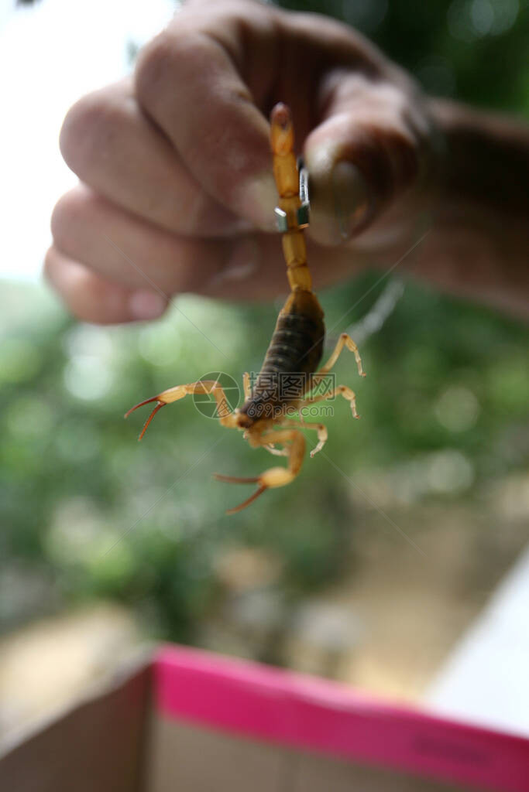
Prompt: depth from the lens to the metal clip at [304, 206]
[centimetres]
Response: 15.8

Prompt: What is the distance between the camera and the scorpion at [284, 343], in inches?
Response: 6.2

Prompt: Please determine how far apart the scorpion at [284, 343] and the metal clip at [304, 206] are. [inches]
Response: 1.1

